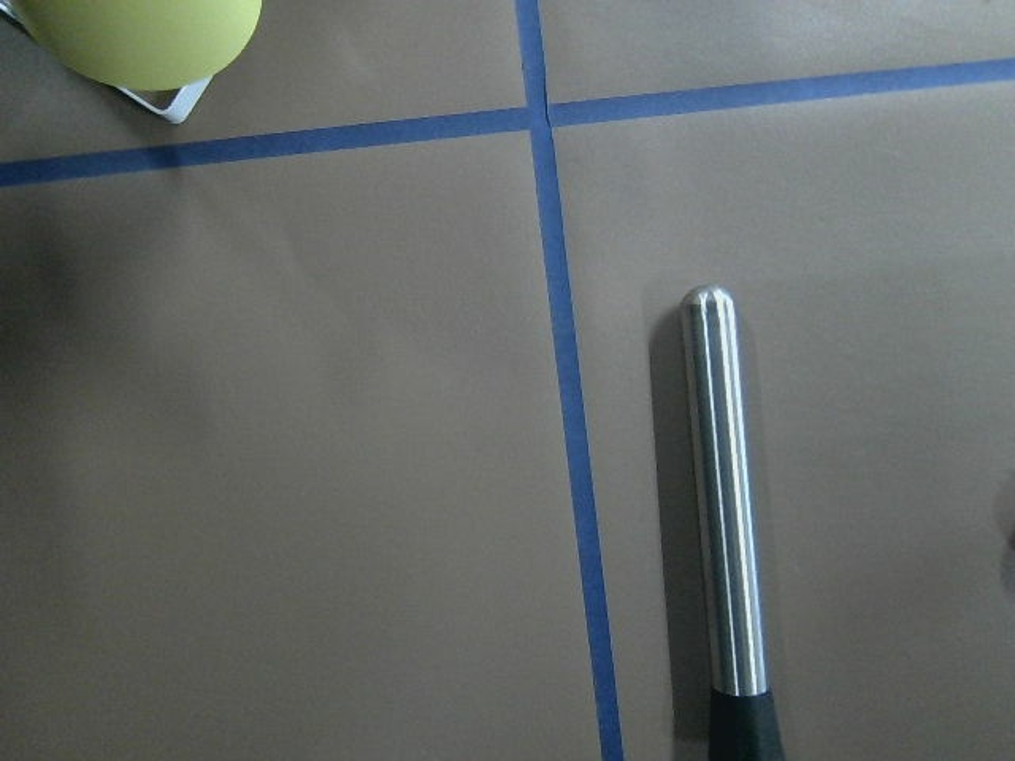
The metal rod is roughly 2.2 cm across.
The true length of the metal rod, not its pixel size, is 17.4 cm.
